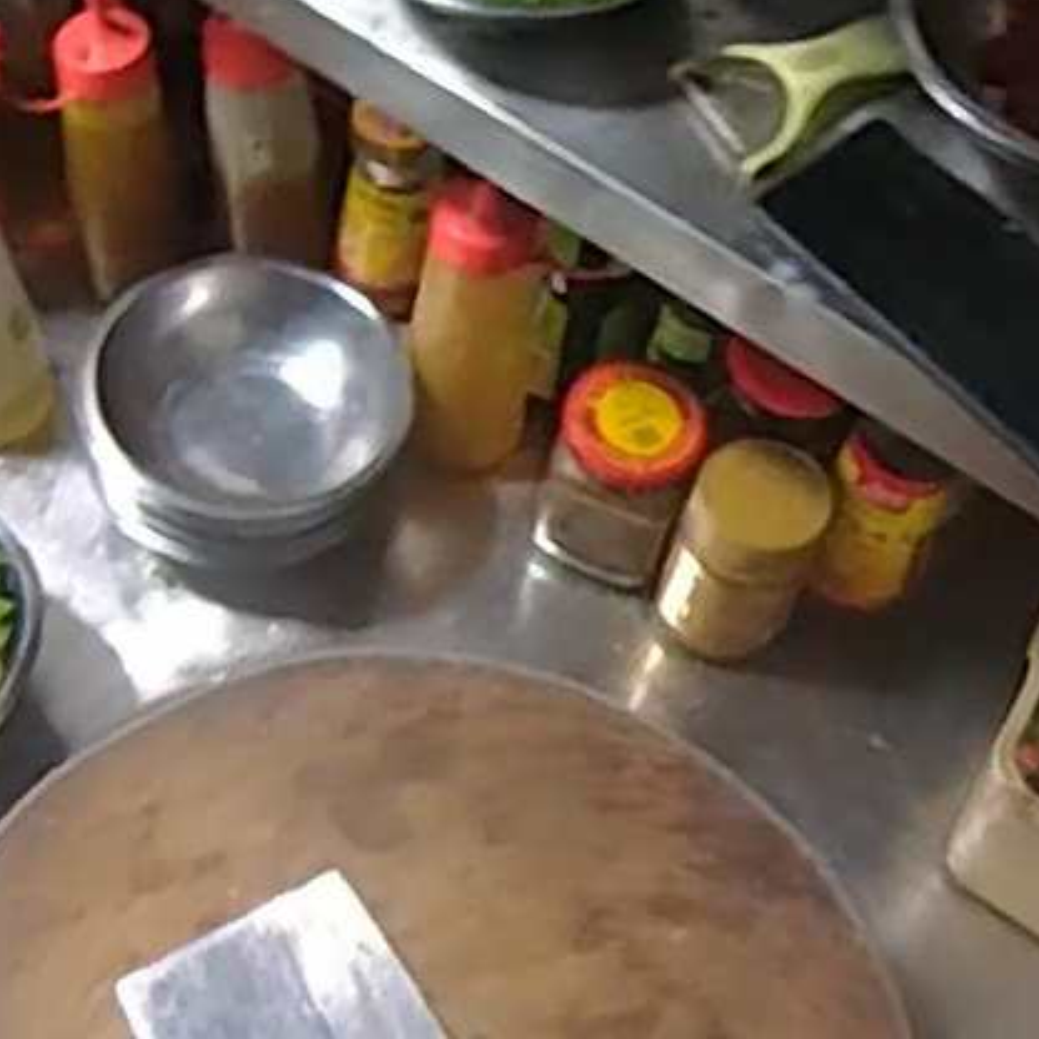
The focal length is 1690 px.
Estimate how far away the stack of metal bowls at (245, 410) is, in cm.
88.5
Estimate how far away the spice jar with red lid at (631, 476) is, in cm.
87.2
